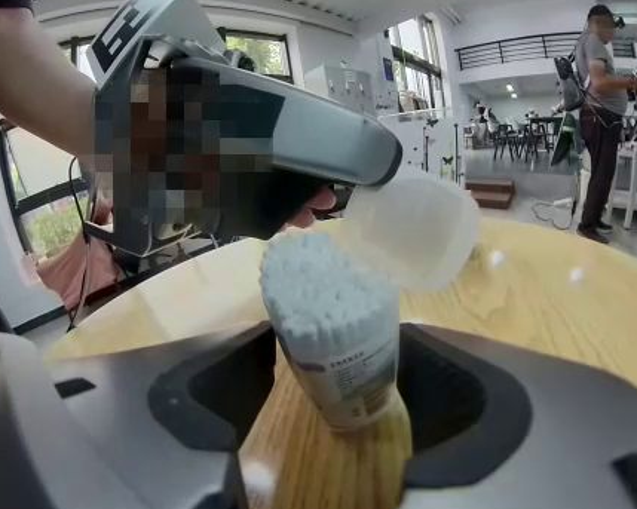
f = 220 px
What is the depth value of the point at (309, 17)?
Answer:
198.8 cm
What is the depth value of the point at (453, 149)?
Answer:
16.7 cm
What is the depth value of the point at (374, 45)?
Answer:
285.3 cm
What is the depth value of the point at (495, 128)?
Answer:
281.4 cm
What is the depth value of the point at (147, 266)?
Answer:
171.9 cm
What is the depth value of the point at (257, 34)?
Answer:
205.3 cm
